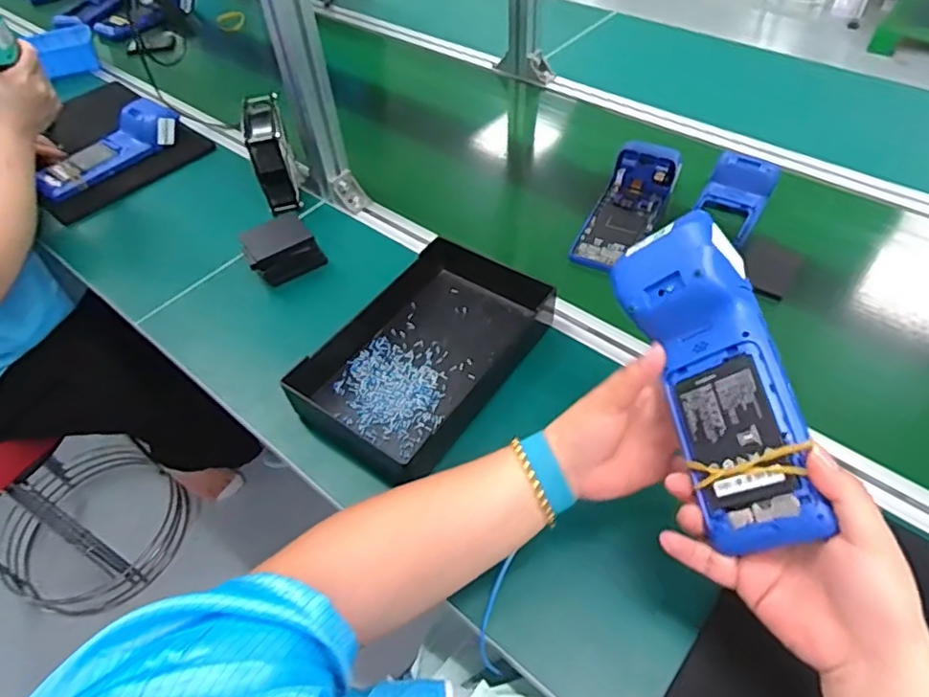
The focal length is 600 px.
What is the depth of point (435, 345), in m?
0.601
